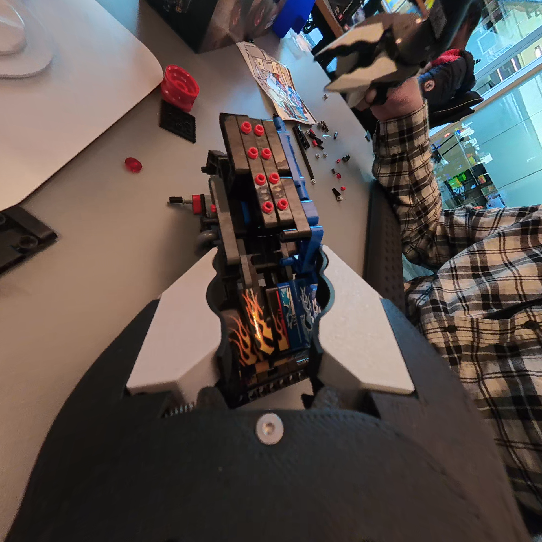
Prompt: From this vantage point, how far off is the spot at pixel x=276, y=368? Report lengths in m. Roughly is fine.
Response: 0.13

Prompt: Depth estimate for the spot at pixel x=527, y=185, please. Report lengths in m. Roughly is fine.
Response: 3.14

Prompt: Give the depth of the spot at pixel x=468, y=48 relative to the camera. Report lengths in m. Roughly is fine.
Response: 3.73

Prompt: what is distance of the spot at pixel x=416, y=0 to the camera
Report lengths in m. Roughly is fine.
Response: 1.68

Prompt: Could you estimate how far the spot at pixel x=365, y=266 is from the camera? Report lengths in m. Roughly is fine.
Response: 0.37

